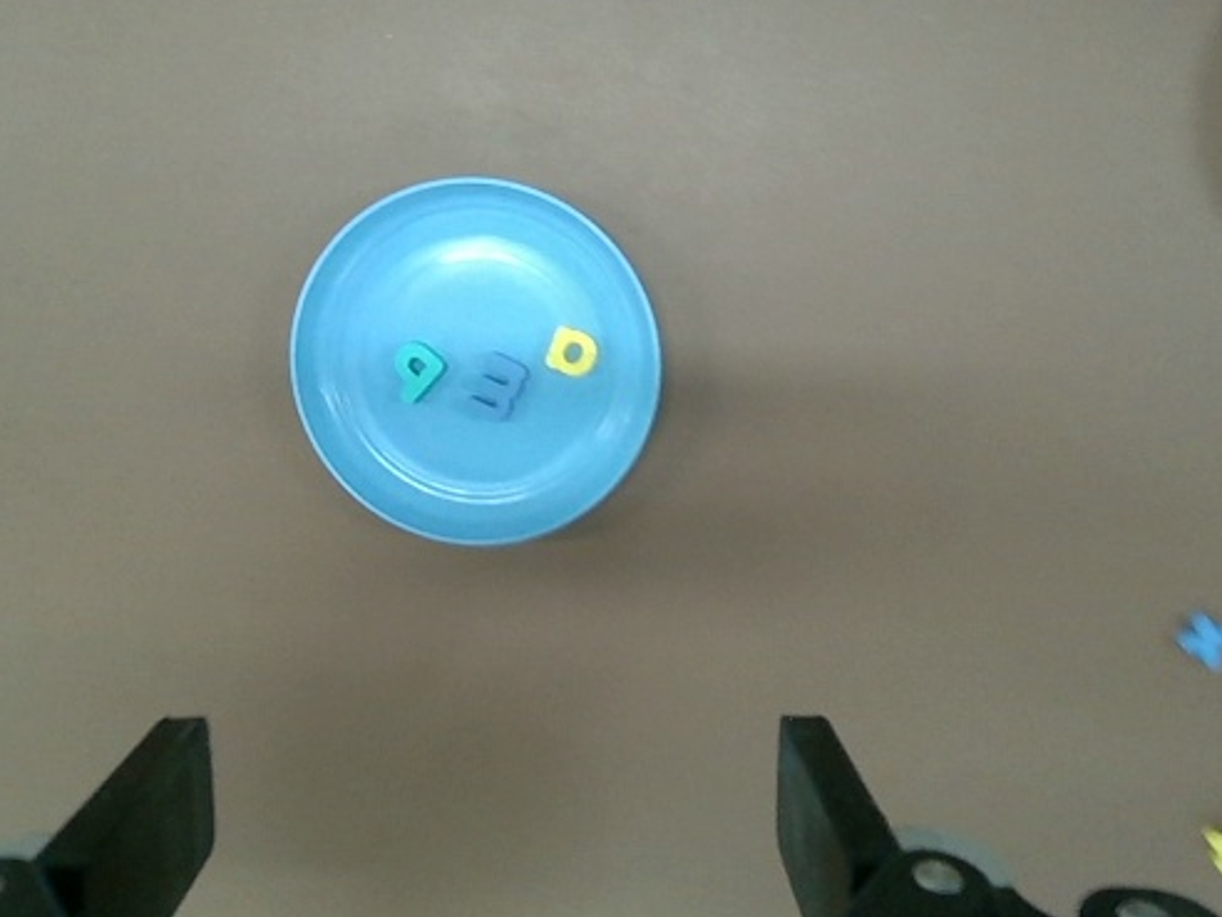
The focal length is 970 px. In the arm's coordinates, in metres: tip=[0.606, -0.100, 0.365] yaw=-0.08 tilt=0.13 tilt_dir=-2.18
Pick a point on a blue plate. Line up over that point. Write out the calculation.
Blue plate: at (478, 349)
Spot straight below the gripper: (583, 356)
Error right in the picture ≈ -0.057 m
Error up in the picture ≈ 0.003 m
Picture right, in the arm's axes = (cos(yaw), sin(yaw)) = (cos(-0.08), sin(-0.08)) = (0.997, -0.080)
Picture up, in the arm's axes = (-sin(yaw), cos(yaw)) = (0.080, 0.997)
Move = error right * picture right + error up * picture up = -0.057 * (0.997, -0.080) + 0.003 * (0.080, 0.997) = (-0.057, 0.008) m
Goal = tip + move = (0.606, -0.100) + (-0.057, 0.008) = (0.549, -0.092) m
Length of the move = sqrt((-0.057)^2 + 0.008^2) = 0.058 m
Lined up before the move (within 0.02 m)? 0.058 >= 0.02, so no
